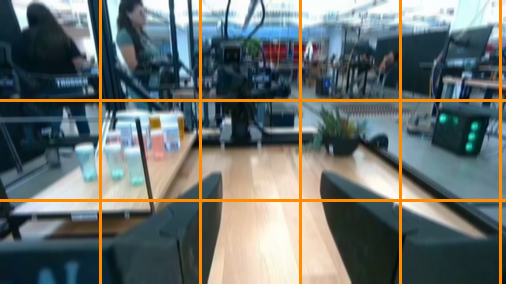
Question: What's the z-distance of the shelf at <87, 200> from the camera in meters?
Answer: ~0.4 m

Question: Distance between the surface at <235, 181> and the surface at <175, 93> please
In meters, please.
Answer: ~1.6 m

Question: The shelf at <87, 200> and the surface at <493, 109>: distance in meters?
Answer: ~3.1 m

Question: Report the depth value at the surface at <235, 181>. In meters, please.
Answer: ~0.5 m

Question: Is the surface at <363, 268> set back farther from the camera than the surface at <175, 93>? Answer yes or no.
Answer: no

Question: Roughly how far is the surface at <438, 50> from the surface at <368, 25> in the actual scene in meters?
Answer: ~1.4 m

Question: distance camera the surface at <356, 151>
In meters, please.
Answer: ~0.7 m

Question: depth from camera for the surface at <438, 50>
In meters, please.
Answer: ~3.2 m

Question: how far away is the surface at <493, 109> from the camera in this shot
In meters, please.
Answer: ~2.3 m

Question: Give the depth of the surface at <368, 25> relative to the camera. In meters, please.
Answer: ~4.3 m

